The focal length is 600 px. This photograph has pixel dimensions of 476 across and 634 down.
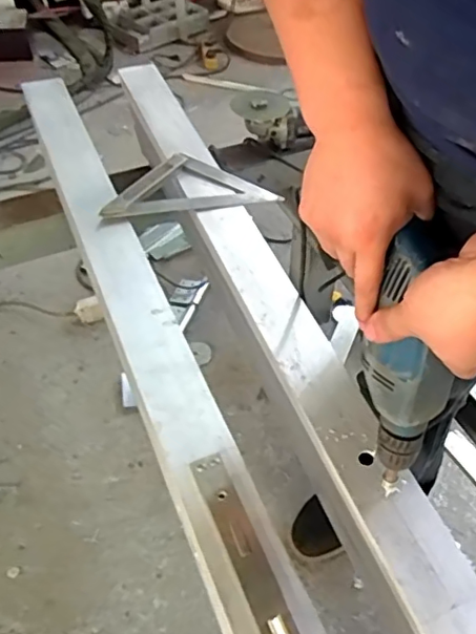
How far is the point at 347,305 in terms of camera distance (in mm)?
1449

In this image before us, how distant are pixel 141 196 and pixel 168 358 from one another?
1.019ft

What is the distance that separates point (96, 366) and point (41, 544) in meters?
0.42

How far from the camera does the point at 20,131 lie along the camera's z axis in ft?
6.98

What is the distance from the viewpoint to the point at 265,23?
2.52 meters

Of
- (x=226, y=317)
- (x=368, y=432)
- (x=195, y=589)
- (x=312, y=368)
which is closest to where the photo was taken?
(x=368, y=432)

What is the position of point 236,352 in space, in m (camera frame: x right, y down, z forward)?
(0.002, 0.080, 1.373)

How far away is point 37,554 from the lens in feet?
3.54

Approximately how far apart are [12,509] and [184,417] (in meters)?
0.68

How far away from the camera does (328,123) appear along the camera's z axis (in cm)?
42.4

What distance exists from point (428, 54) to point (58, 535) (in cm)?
104.6

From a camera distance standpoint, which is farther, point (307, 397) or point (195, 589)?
point (195, 589)

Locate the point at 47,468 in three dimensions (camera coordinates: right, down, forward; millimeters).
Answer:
(-360, 293, 1210)

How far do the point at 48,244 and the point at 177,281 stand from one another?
0.50m

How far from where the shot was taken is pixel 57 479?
1174 millimetres

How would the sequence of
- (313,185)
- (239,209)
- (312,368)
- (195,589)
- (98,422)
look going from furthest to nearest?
(98,422), (195,589), (239,209), (312,368), (313,185)

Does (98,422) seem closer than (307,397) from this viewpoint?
No

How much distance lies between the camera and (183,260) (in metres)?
1.62

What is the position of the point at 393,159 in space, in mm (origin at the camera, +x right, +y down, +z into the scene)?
(110, -111, 415)

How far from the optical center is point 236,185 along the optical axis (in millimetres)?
924

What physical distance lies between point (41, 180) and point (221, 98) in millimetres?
753

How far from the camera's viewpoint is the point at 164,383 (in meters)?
0.67

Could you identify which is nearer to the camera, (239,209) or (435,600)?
(435,600)
